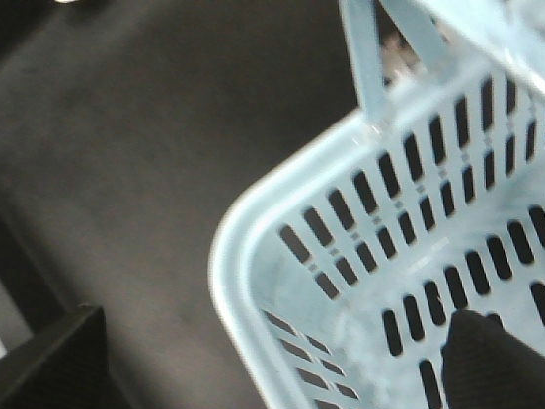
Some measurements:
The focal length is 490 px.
**Question:** To move the basket handle at (x=413, y=22) toward the middle of the image, do I slide it right or left?
**Answer:** Left

**Question:** If the basket handle at (x=413, y=22) were slid straight up to the top edge of the photo, would it still be in the left half?
**Answer:** No

